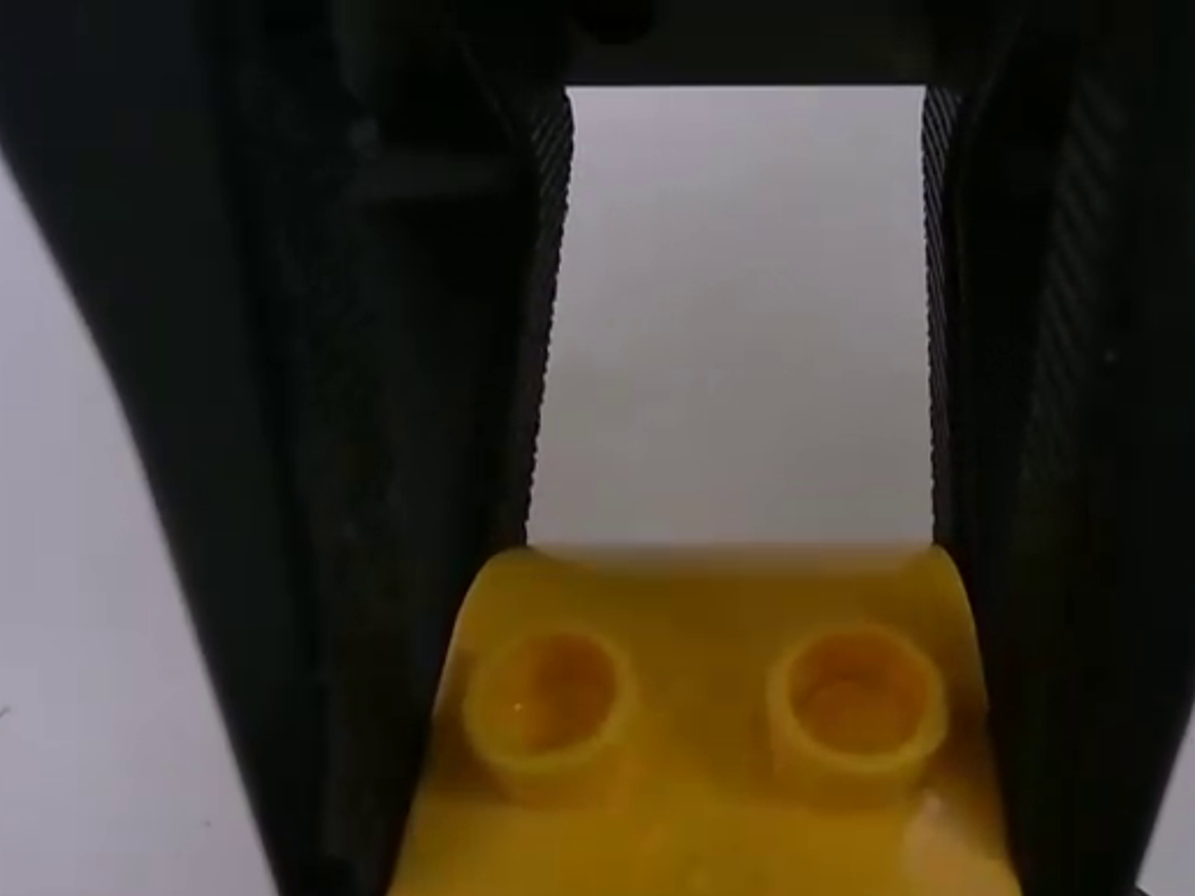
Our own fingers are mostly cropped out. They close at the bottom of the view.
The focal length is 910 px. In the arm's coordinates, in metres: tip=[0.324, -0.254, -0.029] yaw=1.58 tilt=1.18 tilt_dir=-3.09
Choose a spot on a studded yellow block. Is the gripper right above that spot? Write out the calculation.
Studded yellow block: pixel (711, 811)
Where the gripper would land: (732, 892)
Offset right in the image ≈ 0.003 m
Offset up in the image ≈ -0.013 m (measured in the arm's xy plane; from this camera angle, the point appears above the landing spot)
Image right, in the arm's axes = (cos(yaw), sin(yaw)) = (cos(1.58), sin(1.58)) = (-0.009, 1.000)
Image up, in the arm's axes = (-sin(yaw), cos(yaw)) = (-1.000, -0.009)
Move = offset right · image right + offset up · image up = 0.003 · (-0.009, 1.000) + (-0.013) · (-1.000, -0.009) = (0.013, 0.003) m
Goal = tip + move = (0.324, -0.254) + (0.013, 0.003) = (0.337, -0.251) m
Distance to move = √(0.013² + 0.003²) = 0.013 m
Lined up (within 0.02 m)? 0.013 < 0.02, so yes
